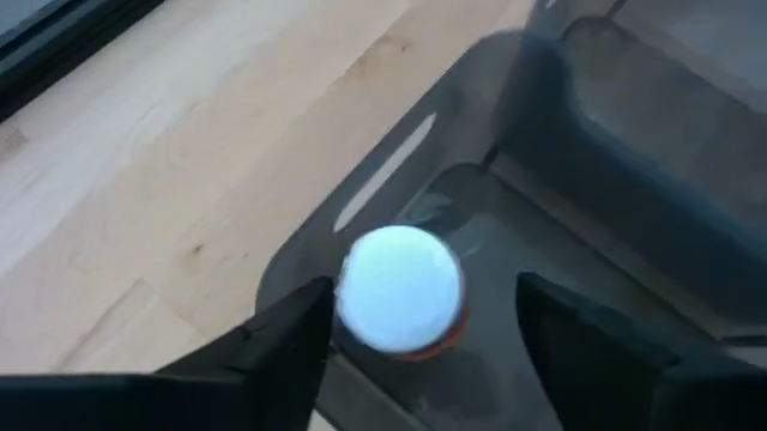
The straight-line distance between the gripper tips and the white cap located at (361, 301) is 2.0 cm.
